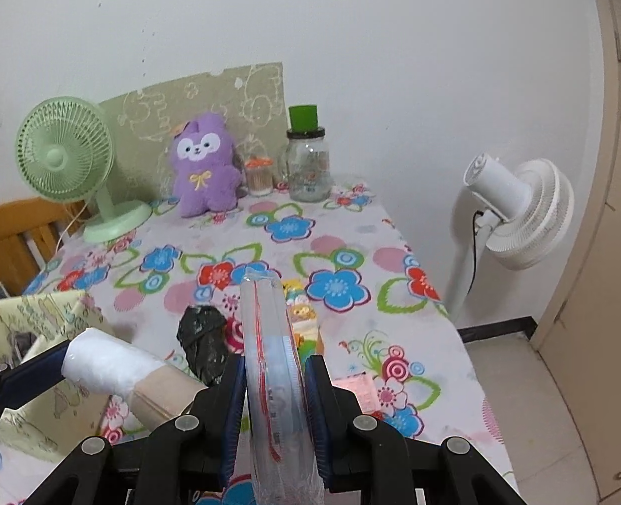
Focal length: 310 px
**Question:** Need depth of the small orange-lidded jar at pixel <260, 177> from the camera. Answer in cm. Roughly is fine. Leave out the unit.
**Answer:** 62

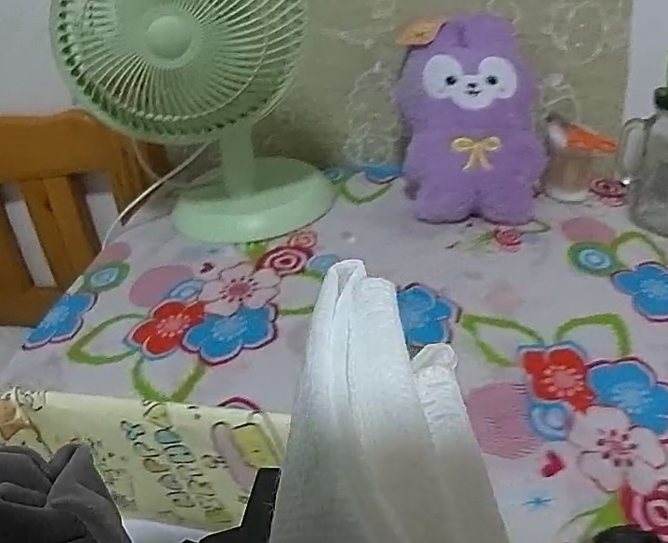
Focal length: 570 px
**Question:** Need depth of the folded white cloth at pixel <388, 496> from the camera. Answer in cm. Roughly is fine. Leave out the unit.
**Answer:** 6

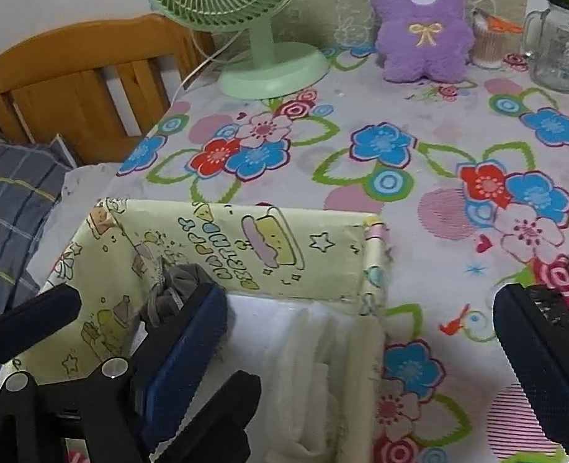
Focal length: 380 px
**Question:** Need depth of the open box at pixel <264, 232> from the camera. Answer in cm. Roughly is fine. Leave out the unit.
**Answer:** 22

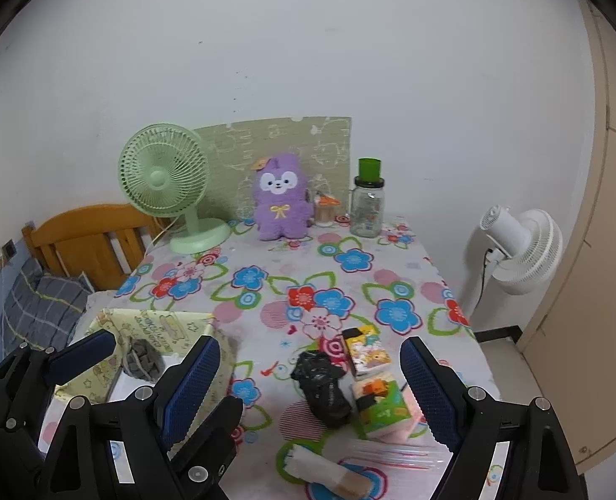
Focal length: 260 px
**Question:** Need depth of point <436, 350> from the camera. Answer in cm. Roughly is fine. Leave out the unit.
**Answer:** 33

